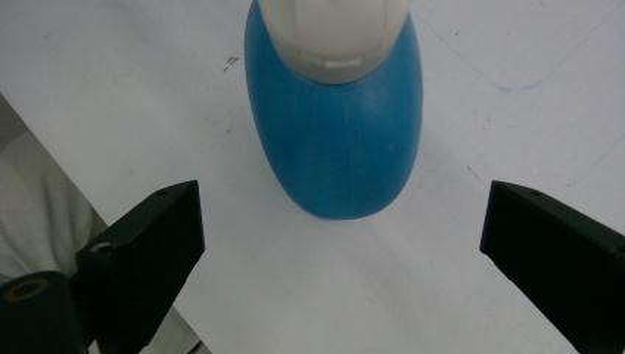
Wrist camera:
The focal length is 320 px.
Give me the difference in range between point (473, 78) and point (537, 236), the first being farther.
~17.6 centimetres
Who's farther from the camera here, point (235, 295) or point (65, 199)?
point (65, 199)
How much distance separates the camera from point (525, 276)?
~8.3 centimetres
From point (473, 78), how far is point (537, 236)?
~21.2 centimetres
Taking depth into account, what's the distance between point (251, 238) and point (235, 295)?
~4.5 centimetres
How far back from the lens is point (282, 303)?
~24.0 centimetres
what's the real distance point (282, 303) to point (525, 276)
~18.8 centimetres
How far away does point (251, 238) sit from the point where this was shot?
~24.7 centimetres
